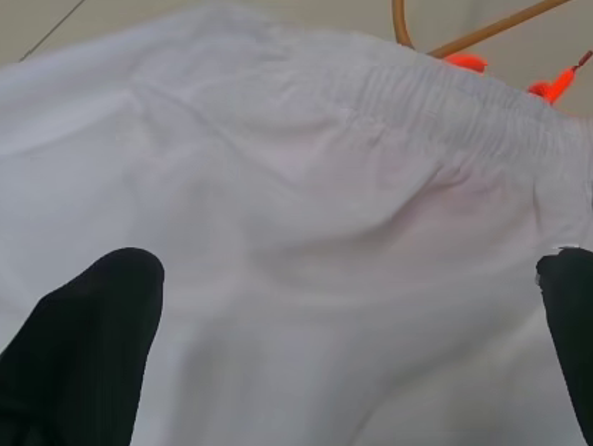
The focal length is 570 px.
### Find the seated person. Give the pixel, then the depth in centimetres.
I can't tell, because I don't see any seated person.

### Estimate how far pixel (389,156) lies from pixel (286,155) in the physical scene. In centimetres, please.
4.3 centimetres

### Any puffy stretchy waistband in view?
Yes

